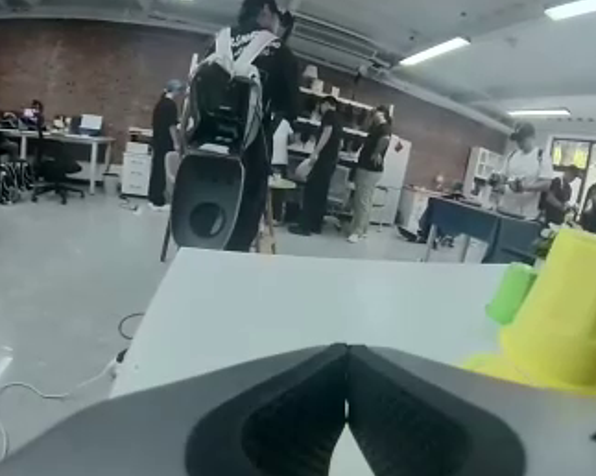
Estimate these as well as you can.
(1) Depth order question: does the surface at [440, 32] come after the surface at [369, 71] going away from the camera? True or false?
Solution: false
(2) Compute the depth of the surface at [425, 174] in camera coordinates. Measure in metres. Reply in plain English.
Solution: Estimated at 4.51 metres.
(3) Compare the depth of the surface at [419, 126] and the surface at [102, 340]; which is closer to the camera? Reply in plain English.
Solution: The surface at [102, 340] is closer to the camera.
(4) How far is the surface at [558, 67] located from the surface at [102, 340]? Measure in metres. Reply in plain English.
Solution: The distance is about 5.20 metres.
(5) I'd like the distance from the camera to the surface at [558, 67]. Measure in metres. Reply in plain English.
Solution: Depth: 2.30 metres.
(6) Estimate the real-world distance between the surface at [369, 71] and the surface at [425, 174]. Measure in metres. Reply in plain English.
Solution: approx 2.03 metres
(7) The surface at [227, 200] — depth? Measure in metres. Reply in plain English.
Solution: It's about 1.18 metres away.
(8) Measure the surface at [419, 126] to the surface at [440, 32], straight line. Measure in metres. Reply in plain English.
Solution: It comes to 1.78 metres.
